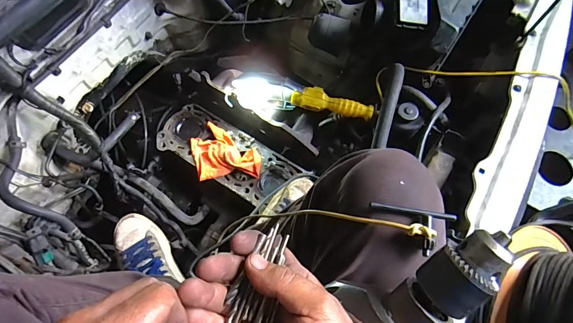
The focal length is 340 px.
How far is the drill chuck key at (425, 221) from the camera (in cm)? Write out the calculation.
Endpoints: (370, 202), (428, 254)
Real span ≈ 6.9 cm
Span in the image = sqrt((428 - 370)^2 + (254 - 202)^2) = 78 px
Depth = focal length * real span / span in the image = 340 * 6.9 / 78 = 30.1 cm
